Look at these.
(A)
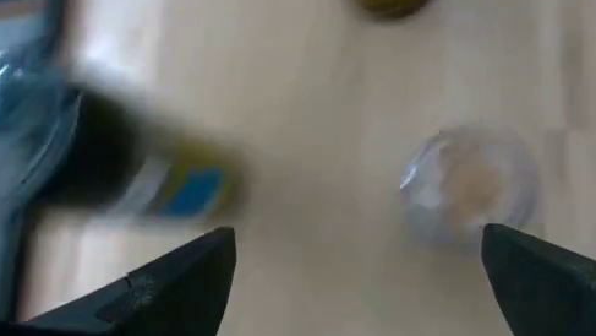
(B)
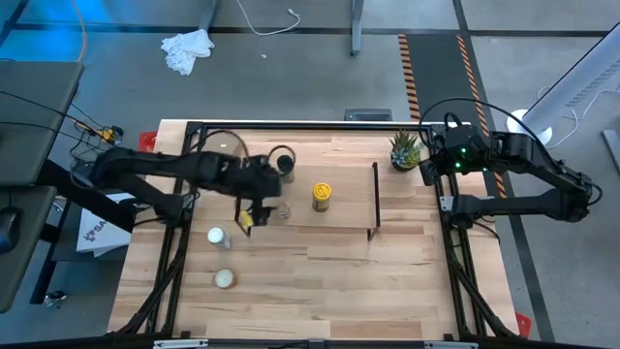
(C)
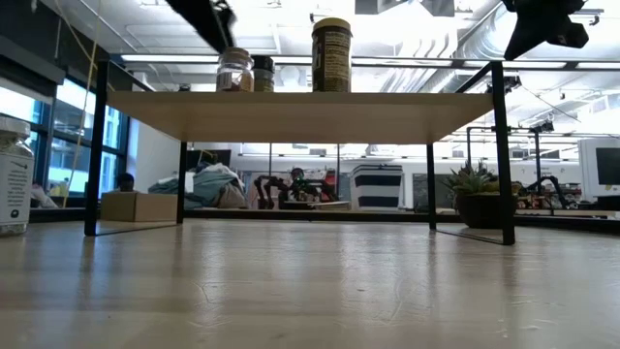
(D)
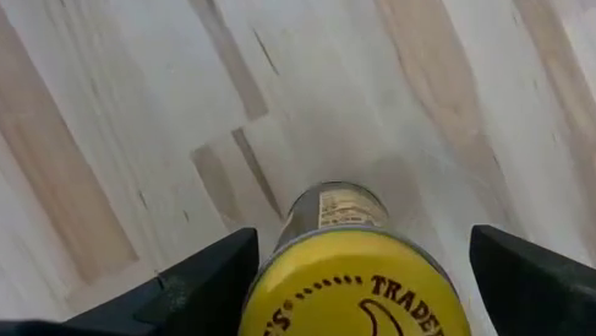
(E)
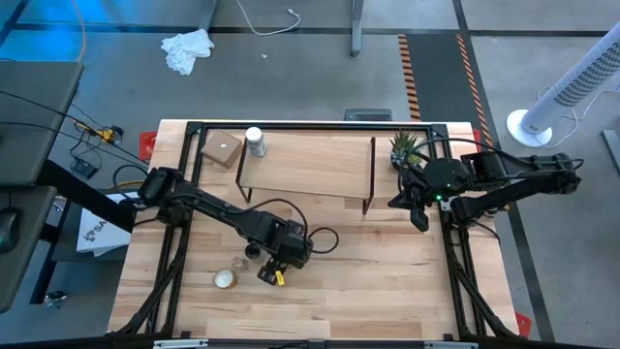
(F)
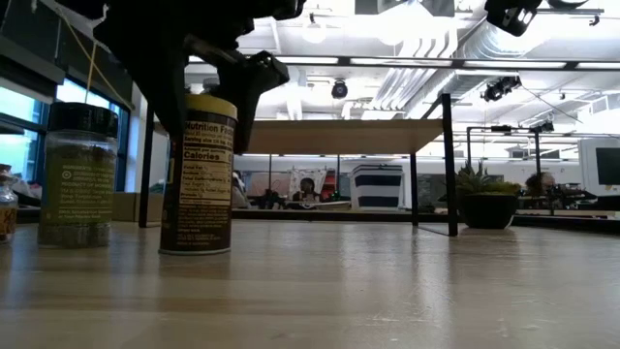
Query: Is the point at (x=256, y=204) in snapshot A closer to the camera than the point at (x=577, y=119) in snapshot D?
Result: no
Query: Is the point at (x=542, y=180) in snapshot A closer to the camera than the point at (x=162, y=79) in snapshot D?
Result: no
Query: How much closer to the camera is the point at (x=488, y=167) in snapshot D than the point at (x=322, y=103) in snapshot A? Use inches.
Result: 6.5 inches
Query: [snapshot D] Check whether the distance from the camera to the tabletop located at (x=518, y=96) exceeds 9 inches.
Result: no
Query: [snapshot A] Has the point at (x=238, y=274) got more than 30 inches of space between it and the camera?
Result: no
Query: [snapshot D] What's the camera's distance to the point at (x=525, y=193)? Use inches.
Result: 6.9 inches
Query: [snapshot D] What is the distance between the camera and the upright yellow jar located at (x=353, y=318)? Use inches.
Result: 2.9 inches
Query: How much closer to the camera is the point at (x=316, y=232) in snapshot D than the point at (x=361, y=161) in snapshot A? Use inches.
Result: 9.4 inches
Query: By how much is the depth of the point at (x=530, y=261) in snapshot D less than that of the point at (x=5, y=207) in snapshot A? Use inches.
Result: 13.2 inches
